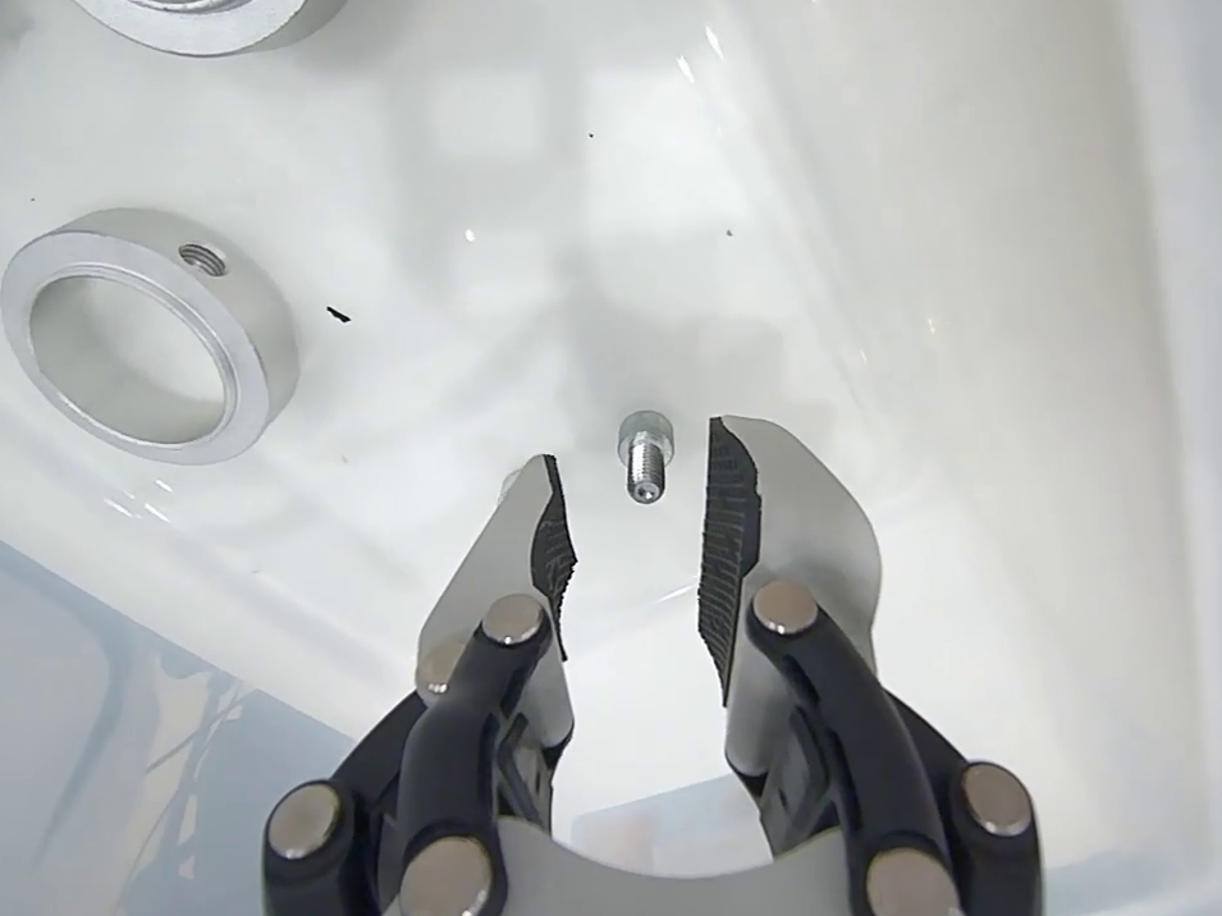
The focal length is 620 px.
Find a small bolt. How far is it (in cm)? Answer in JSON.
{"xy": [637, 454], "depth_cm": 13.4}
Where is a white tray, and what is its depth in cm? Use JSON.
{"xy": [987, 204], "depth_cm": 11.2}
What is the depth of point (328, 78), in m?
0.10
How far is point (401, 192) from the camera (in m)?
0.11
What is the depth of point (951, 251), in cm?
11.7
